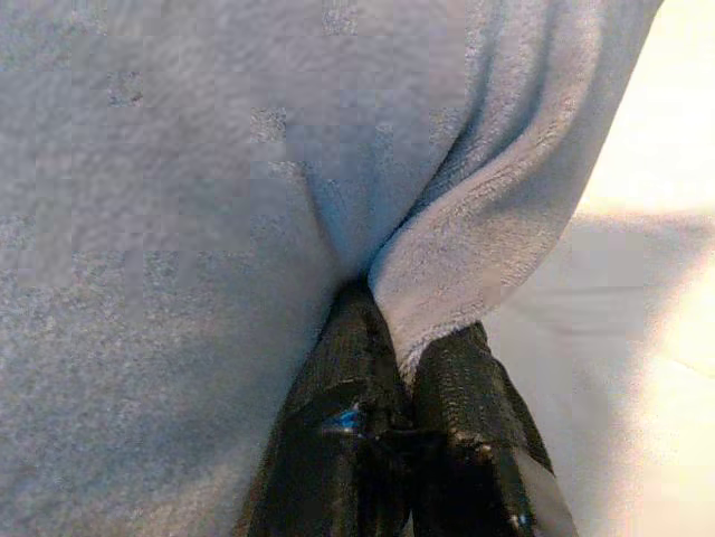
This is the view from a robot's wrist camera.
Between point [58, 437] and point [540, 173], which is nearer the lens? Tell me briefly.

Of point [540, 173] and point [58, 437], the shallower in depth is point [58, 437].

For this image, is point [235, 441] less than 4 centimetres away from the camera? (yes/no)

No.

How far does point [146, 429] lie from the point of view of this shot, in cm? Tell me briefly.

The depth of point [146, 429] is 6.3 centimetres.

